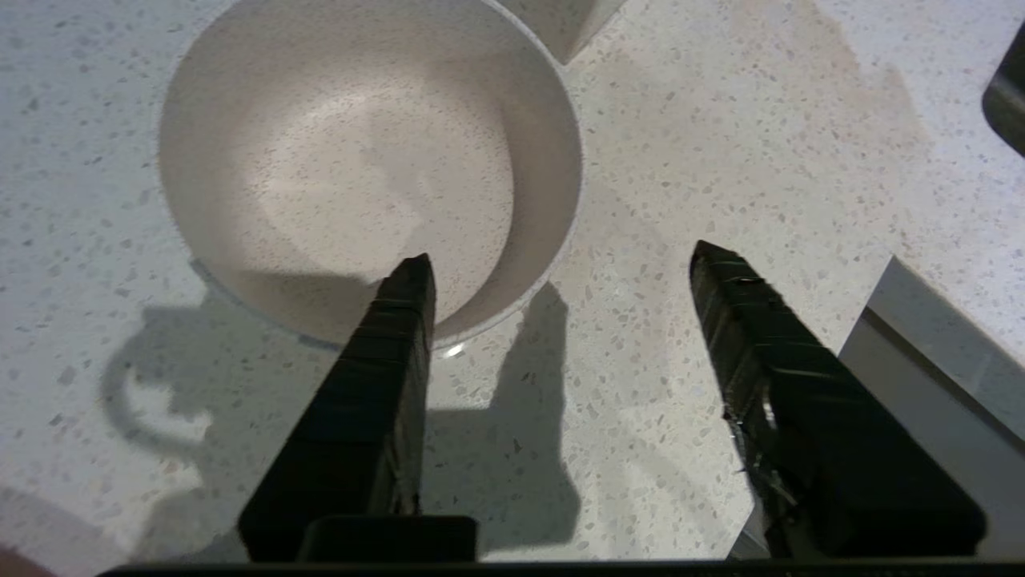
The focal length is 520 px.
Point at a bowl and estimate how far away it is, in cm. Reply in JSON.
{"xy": [361, 159], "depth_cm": 19.8}
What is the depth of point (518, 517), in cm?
18.5
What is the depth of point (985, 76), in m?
0.294
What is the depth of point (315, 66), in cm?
17.8
